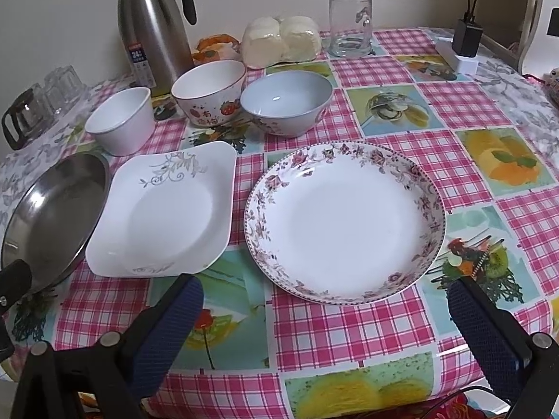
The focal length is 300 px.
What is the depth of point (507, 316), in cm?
7.2
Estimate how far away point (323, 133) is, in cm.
37.8
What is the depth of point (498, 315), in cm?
7.3
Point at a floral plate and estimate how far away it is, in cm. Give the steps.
Position in the image: (345, 224)
Opposite edges: (244, 223), (445, 223)
Apparent size = 445 - 244 = 201 px
True size ≈ 17.9 cm
Depth = focal length · true size / apparent size = 300 · 17.9 / 201 = 26.7 cm
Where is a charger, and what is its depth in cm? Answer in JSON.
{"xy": [467, 41], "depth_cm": 44.9}
